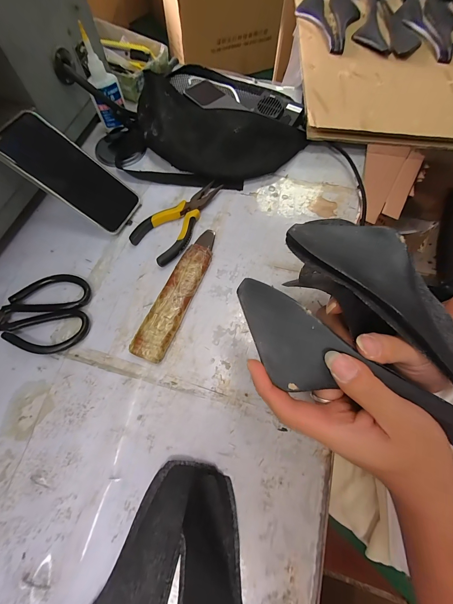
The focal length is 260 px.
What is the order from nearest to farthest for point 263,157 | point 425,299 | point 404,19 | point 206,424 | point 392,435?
point 392,435 → point 425,299 → point 206,424 → point 263,157 → point 404,19

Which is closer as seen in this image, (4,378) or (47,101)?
(4,378)

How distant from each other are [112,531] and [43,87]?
52.3 centimetres

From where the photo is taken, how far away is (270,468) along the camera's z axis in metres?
0.27

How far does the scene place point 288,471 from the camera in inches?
10.66

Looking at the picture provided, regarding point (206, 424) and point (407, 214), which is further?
point (407, 214)

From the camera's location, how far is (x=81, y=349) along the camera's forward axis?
316mm

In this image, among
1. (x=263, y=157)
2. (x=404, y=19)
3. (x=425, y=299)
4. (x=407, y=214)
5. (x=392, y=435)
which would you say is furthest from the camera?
(x=407, y=214)

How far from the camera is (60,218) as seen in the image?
0.38 m

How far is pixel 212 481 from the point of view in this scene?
257 mm

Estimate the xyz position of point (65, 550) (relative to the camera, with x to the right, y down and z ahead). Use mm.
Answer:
(-147, 226, 246)

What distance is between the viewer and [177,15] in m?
1.45

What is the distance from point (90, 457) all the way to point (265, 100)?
1.778 ft

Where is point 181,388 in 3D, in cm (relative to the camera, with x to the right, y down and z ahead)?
(-5.0, 9.8, 30.0)

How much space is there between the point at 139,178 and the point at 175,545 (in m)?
0.46

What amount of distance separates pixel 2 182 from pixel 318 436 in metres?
0.45

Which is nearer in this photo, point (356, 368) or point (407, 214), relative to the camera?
point (356, 368)

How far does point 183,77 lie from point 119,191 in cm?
27.9

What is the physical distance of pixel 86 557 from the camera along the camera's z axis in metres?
0.24

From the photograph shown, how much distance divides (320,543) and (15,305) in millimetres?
415

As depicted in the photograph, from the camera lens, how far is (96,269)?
35.6 centimetres

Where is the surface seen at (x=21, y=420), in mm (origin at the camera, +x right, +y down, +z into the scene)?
(-220, 126, 287)

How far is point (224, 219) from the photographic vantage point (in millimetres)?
388
